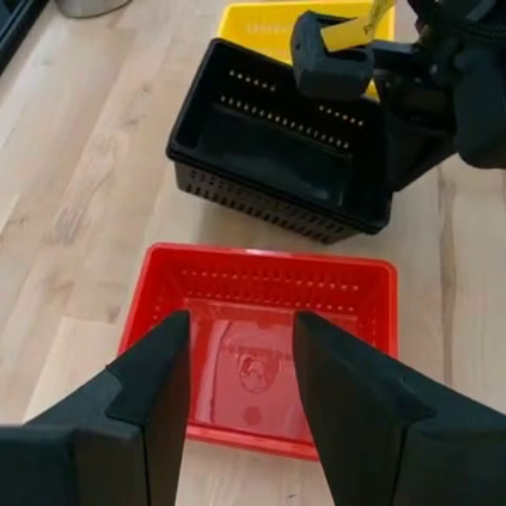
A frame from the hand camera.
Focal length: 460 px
1. how far should the hand go to the side and up or down to be in front of the black basket at x=276, y=152
Right 5.0 cm, then up 0.9 cm
2. In the direction the gripper is pointing, how far off is the red basket at x=242, y=288?
Around 18.9 cm
3. In the approach direction, what's the distance between the fingertips and the black basket at x=276, y=152?
Around 27.9 cm
